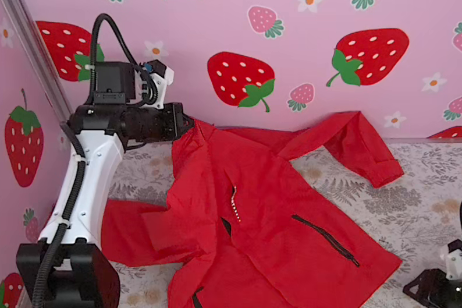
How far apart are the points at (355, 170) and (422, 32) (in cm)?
37.7
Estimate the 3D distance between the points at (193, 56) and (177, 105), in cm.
34.8
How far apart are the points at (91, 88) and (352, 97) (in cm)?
71.2
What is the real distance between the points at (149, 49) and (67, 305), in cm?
71.0
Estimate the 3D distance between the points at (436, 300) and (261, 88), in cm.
66.3
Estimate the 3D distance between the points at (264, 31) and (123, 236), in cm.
58.6
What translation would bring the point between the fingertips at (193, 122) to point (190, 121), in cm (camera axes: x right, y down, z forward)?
-0.4, 0.0, -1.5
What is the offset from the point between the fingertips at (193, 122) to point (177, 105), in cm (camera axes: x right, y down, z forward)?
-1.2, -1.6, -10.1
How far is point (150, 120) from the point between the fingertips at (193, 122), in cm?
13.5
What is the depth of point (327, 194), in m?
1.115
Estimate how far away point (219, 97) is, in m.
1.156
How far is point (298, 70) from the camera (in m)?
1.099
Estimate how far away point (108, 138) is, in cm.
59.9
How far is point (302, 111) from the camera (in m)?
1.188
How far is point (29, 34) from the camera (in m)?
0.969
